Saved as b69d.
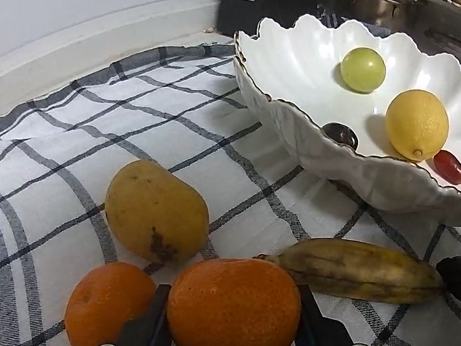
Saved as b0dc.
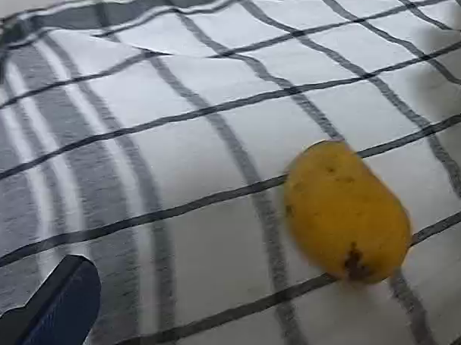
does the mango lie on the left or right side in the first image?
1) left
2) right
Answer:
1)
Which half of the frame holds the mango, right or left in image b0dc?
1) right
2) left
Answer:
1)
